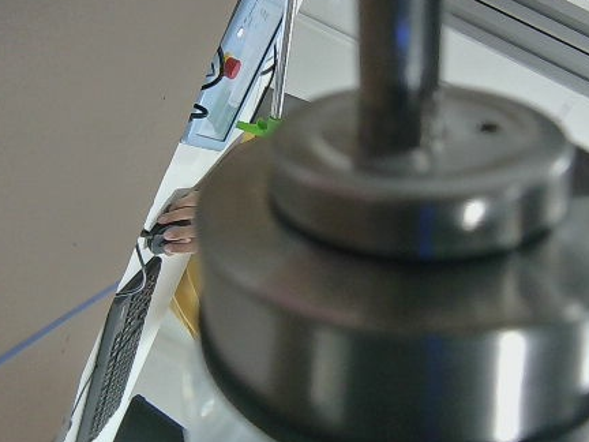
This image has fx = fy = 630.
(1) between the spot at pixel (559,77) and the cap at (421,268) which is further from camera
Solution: the spot at pixel (559,77)
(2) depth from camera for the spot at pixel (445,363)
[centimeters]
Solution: approximately 15.9 cm
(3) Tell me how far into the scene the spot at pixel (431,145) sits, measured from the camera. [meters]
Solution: approximately 0.188 m
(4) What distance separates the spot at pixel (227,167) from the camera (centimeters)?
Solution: approximately 21.6 cm
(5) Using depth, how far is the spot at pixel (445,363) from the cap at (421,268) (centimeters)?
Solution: approximately 2.6 cm
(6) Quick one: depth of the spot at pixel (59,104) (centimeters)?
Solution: approximately 38.9 cm
